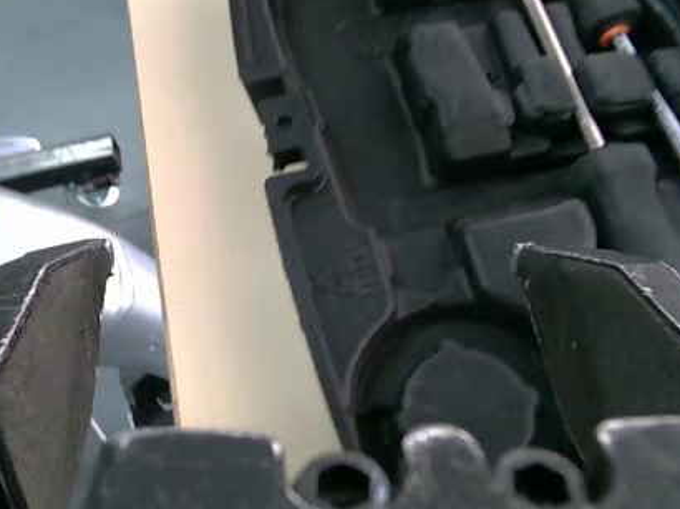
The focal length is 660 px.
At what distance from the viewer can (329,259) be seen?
0.178m

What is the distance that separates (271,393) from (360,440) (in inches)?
1.46

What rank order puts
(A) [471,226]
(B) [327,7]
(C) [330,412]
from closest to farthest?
1. (C) [330,412]
2. (A) [471,226]
3. (B) [327,7]

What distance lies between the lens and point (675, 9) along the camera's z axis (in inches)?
8.50

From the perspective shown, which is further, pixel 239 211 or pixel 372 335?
pixel 239 211

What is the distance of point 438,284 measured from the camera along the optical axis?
18.2 cm

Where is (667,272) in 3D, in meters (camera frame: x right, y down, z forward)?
(0.037, 0.002, 0.079)

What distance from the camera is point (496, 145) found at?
0.199 meters

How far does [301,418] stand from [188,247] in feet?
0.211

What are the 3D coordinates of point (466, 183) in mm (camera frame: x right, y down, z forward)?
(39, -22, 206)

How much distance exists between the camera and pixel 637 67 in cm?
20.7

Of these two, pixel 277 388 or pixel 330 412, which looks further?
pixel 277 388

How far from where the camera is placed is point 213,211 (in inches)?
8.29

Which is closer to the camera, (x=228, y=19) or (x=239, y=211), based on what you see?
(x=239, y=211)

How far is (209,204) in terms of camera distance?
21.2 cm

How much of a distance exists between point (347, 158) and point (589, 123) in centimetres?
7.2

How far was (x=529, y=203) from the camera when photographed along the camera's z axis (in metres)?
0.200

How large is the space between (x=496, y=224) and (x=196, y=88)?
11.8 centimetres

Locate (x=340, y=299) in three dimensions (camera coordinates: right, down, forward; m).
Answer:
(0.000, 0.011, 0.173)

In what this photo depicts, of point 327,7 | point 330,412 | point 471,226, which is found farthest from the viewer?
point 327,7

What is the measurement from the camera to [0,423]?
0.059 meters

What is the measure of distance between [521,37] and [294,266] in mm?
109

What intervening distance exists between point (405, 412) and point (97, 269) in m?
0.095
